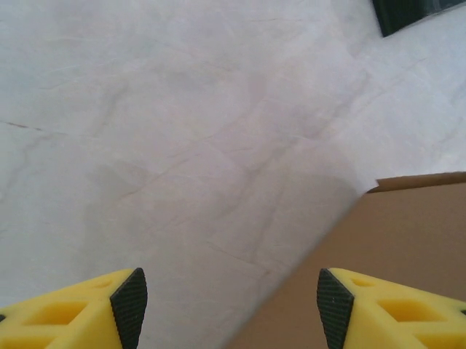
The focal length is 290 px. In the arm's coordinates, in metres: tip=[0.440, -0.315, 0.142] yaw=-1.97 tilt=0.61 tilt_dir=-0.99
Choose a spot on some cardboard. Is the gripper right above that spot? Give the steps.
Cardboard: at (402, 235)
Where the gripper would land: (169, 232)
Gap right in the picture ≈ 0.130 m
Gap up in the picture ≈ 0.000 m
Picture right, in the arm's axes = (cos(yaw), sin(yaw)) = (cos(-1.97), sin(-1.97)) = (-0.389, -0.921)
Picture up, in the arm's axes = (-sin(yaw), cos(yaw)) = (0.921, -0.389)
Move = gap right * picture right + gap up * picture up = 0.130 * (-0.389, -0.921) + 0.000 * (0.921, -0.389) = (-0.051, -0.120) m
Goal = tip + move = (0.440, -0.315) + (-0.051, -0.120) = (0.389, -0.435) m
Distance to move = sqrt((-0.051)^2 + (-0.120)^2) = 0.130 m
Lined up (within 0.02 m)? 0.130 >= 0.02, so no
